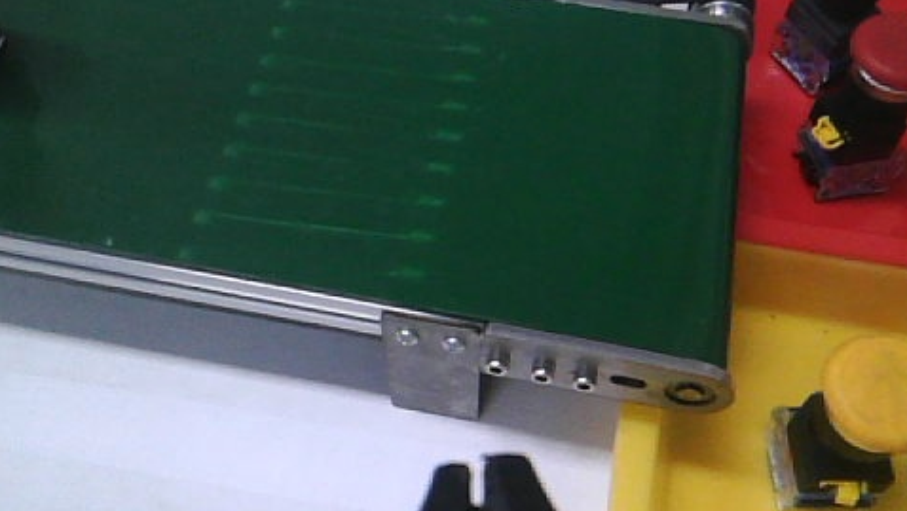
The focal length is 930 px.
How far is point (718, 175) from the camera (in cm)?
32.9
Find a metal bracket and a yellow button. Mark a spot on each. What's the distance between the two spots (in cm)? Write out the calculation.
Metal bracket: pixel (431, 352), depth ≈ 31.3 cm
Yellow button: pixel (887, 394), depth ≈ 27.7 cm
Offset across the image ≈ 13.6 cm
Depth offset = 31.3 - 27.7 = 3.6 cm
Total distance = √(offset across the image² + depth offset²) = √(13.6² + 3.6²) = 14.1 cm
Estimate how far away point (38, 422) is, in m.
0.350
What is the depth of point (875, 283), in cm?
36.2
